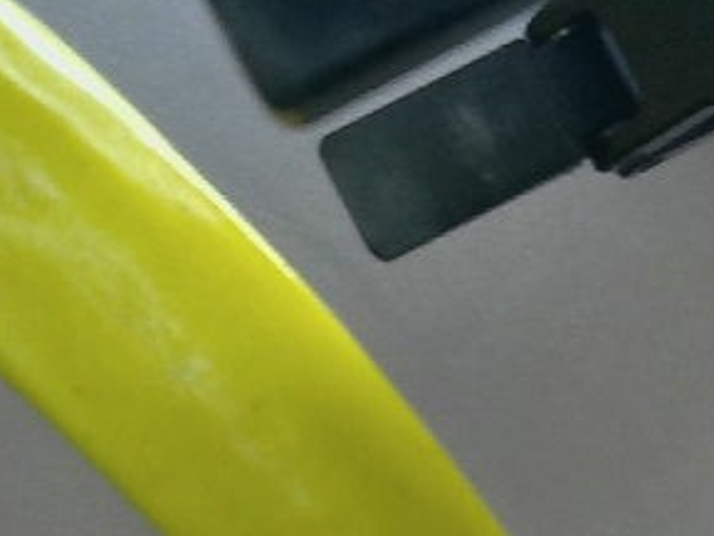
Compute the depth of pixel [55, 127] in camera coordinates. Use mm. I'd say 110 millimetres.
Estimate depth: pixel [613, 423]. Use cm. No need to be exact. It's roughly 46 centimetres from the lens.
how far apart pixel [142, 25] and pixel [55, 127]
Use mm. Somewhere around 301 millimetres.
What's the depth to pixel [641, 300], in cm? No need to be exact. I'd say 50 centimetres.
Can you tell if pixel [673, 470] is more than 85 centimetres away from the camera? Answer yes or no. no
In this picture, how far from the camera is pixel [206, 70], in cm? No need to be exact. Looks like 41 centimetres.
